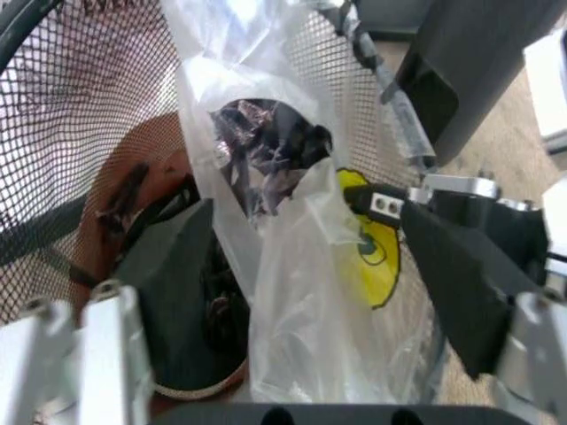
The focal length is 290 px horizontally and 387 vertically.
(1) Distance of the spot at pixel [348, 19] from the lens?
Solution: The depth is 7.2 inches.
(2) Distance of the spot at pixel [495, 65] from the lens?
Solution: The depth is 23.1 inches.
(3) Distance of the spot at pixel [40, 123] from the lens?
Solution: The depth is 12.2 inches.
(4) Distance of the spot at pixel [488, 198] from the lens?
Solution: The depth is 4.8 inches.
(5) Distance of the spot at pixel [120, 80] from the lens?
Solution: The depth is 13.1 inches.
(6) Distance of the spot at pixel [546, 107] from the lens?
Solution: The depth is 5.1 inches.
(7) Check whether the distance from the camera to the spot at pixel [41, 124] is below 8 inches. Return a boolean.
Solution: False
